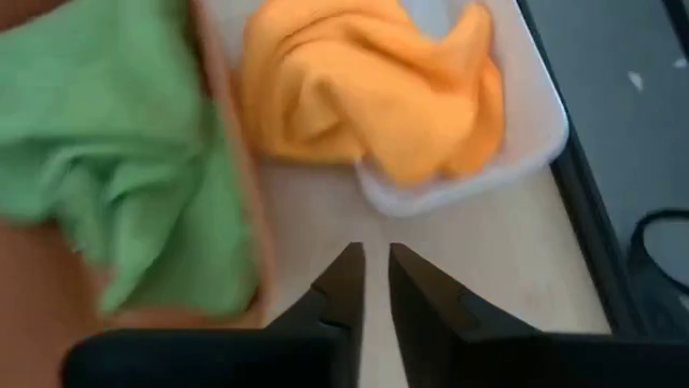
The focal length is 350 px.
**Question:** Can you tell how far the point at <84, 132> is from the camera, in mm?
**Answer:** 206

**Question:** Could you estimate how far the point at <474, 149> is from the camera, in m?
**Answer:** 0.244

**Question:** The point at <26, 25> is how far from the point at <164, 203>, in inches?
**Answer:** 5.3

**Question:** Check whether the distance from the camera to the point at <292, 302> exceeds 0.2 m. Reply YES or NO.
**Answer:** YES

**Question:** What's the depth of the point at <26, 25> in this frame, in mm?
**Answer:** 217

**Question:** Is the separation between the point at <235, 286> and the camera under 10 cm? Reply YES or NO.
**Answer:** NO

